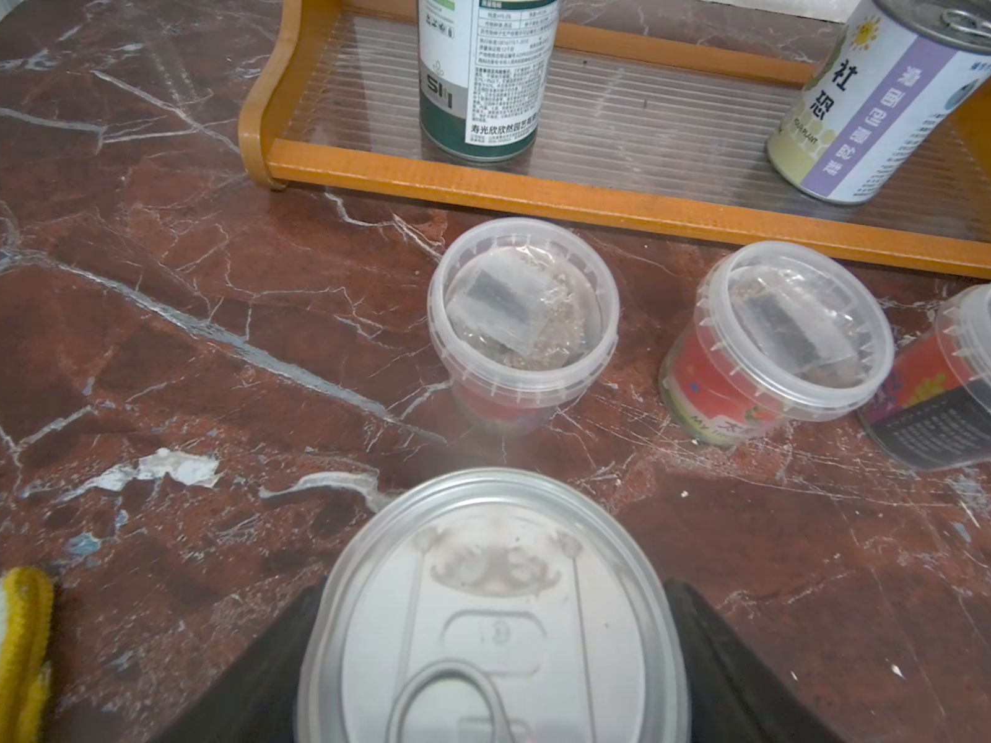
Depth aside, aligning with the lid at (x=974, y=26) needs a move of twenty-four centimetres to the right and fourteen centimetres up.
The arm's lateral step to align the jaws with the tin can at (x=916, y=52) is twenty centimetres to the right.
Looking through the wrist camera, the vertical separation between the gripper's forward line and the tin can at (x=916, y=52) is thirteen centimetres up.
